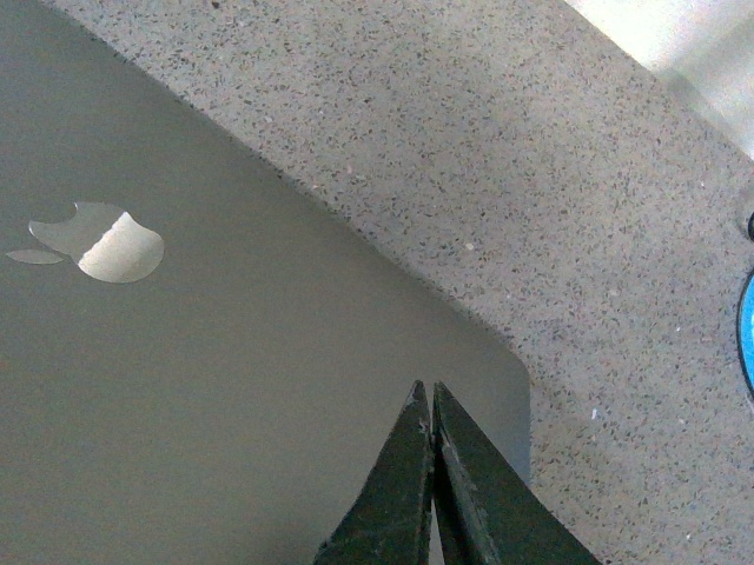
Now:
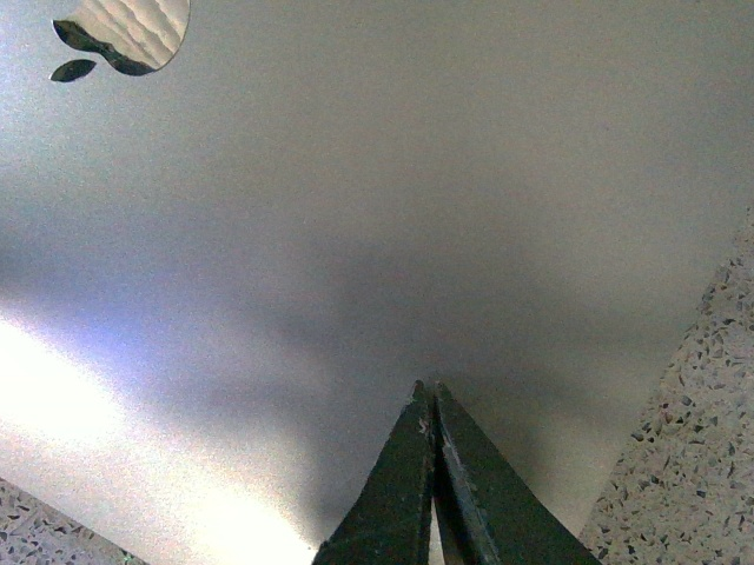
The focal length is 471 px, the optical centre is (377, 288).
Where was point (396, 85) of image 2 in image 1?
[268, 413]
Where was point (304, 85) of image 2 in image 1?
[213, 407]
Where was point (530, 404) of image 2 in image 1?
out of view
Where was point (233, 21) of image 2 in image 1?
[176, 362]
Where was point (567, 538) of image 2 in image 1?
on the gripper
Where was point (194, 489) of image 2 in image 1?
out of view
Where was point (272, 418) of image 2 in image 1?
out of view
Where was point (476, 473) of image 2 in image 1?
on the gripper
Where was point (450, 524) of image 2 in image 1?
on the gripper
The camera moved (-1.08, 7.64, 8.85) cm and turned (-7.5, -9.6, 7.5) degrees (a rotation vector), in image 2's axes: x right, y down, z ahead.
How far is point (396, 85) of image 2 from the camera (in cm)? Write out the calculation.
In image 1: (268, 413)
Lens distortion: small
Corrected for the turn = (268, 413) rotated by (7.5, 9.6, -7.5) degrees = (363, 354)
Disparity in y = 354 − 85 = 269 px
Pixels from centre = 354 − 288 = 66 px
Depth = (focal length × move down − pixels from centre × move ahead) / disparity = (471 × 7.64 − 66 × 8.85) / 269 = (3598.44 − 584.1) / 269 = 3014.34 / 269 = 11.2 cm
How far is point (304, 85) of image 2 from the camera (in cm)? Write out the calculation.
In image 1: (213, 407)
Lens distortion: small
Corrected for the turn = (213, 407) rotated by (7.5, 9.6, -7.5) degrees = (312, 354)
Disparity in y = 354 − 85 = 269 px
Pixels from centre = 354 − 288 = 66 px
Depth = (focal length × move down − pixels from centre × move ahead) / disparity = (471 × 7.64 − 66 × 8.85) / 269 = (3598.44 − 584.1) / 269 = 3014.34 / 269 = 11.2 cm
